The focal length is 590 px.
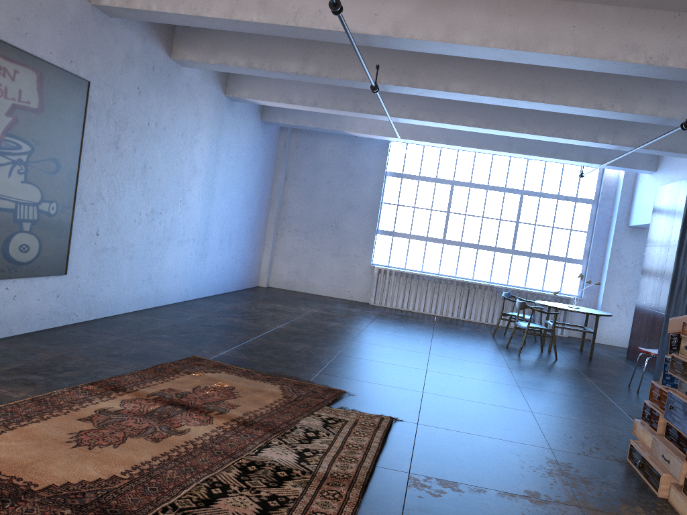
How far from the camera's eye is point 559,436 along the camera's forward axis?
5.24 metres

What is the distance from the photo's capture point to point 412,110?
378 inches

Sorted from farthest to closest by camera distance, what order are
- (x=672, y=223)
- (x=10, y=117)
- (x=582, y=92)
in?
1. (x=672, y=223)
2. (x=582, y=92)
3. (x=10, y=117)

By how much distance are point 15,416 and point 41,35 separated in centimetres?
374

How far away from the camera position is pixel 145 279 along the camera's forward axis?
27.2 ft

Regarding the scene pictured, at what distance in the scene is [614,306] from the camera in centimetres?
1236

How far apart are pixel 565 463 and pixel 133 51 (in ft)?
21.4

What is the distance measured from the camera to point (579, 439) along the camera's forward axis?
5.25 metres

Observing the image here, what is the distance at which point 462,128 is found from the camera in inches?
383

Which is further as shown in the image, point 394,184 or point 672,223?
point 394,184

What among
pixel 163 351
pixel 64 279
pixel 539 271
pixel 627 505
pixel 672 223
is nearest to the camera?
pixel 627 505

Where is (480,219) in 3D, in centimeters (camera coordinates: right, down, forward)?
(248, -113, 1315)

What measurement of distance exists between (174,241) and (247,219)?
3.15 m

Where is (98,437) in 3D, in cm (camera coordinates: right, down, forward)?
(-166, 103, 366)

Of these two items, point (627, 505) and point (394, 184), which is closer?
point (627, 505)

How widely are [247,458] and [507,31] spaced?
4502 millimetres

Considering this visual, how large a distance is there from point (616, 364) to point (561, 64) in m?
5.82

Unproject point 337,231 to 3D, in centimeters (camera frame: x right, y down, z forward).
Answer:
(-72, -88, 1347)

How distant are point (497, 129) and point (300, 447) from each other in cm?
691

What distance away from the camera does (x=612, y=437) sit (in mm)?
5470

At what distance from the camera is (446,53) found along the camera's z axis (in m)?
6.11

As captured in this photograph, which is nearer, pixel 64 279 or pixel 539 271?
pixel 64 279

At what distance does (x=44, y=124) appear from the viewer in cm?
582
